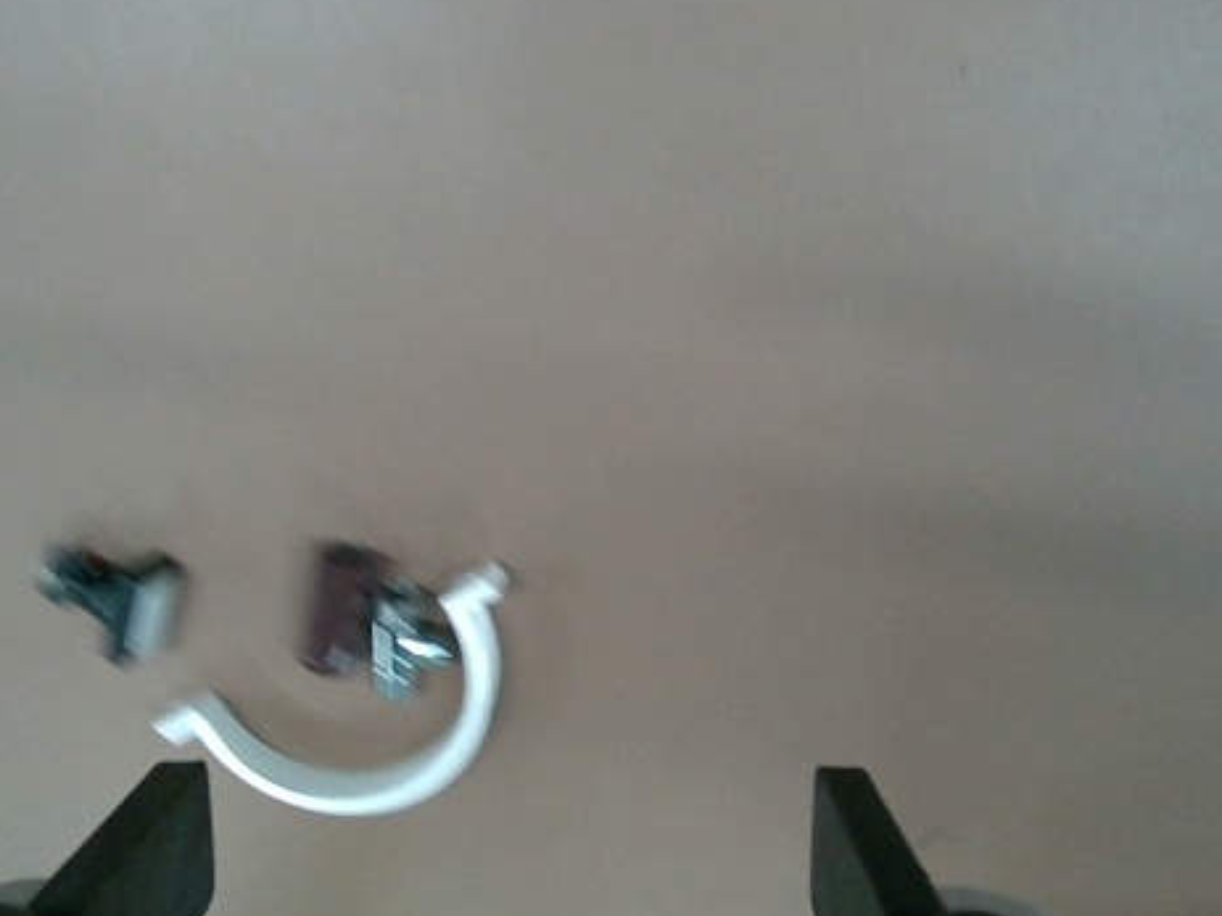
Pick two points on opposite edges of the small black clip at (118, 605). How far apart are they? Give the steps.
True span ≈ 6.3 cm
Edge pixels: (48, 599), (180, 612)
Span in the image = √((180 - 48)² + (612 - 599)²) = 133 px
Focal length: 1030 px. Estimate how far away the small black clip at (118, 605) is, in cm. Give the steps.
Distance from the camera = focal length · true span / span in the image = 1030 · 6.3 / 133 = 48.8 cm
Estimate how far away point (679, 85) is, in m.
0.435
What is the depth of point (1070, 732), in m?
0.514
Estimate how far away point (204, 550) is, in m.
0.516
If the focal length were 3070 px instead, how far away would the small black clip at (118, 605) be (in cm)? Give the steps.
Distance from the camera = focal length · true span / span in the image = 3070 · 6.3 / 133 = 145.4 cm
